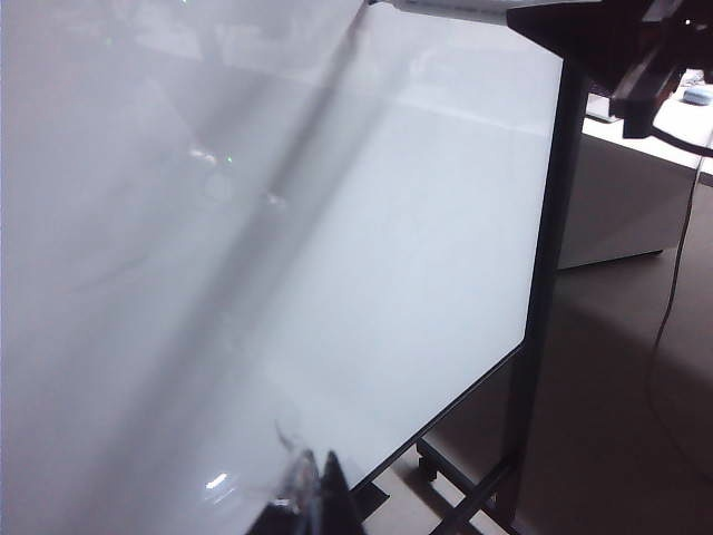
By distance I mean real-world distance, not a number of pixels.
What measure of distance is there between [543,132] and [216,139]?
38.1cm

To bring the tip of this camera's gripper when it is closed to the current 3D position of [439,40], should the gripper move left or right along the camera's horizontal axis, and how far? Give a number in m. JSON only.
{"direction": "right", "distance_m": 0.066}

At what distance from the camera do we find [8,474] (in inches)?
11.83

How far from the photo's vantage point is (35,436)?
0.993ft

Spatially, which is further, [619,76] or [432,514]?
[432,514]

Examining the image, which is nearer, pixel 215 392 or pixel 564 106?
pixel 215 392

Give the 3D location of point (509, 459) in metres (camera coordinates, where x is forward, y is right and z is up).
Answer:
(0.971, 0.275, -0.365)

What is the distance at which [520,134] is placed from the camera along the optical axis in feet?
1.710

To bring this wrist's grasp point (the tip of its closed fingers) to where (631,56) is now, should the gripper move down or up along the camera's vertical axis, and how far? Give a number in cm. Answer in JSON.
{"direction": "up", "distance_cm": 13.0}

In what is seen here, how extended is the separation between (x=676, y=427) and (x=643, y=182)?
78.5 centimetres

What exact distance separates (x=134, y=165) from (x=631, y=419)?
1478 millimetres

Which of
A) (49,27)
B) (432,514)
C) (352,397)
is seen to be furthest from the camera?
(432,514)

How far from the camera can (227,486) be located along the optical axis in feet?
1.445

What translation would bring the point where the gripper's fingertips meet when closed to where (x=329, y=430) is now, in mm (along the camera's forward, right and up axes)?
(415, -28, -125)

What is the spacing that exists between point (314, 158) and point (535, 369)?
1.975 feet

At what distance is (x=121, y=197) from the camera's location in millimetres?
279

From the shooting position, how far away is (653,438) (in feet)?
4.401

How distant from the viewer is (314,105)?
1.109ft

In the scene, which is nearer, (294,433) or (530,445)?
(294,433)

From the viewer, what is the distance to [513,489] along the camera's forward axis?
1.049 meters

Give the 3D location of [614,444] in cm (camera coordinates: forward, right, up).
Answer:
(134.0, 65.4, -46.2)

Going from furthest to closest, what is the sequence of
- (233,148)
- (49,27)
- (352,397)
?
(352,397)
(233,148)
(49,27)

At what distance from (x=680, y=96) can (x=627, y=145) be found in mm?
285

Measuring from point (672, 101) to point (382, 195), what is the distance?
106.2 centimetres

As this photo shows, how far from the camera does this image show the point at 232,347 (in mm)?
377

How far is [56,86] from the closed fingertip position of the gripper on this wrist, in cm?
23.3

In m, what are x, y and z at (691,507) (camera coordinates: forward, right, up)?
(1.194, 0.769, -0.565)
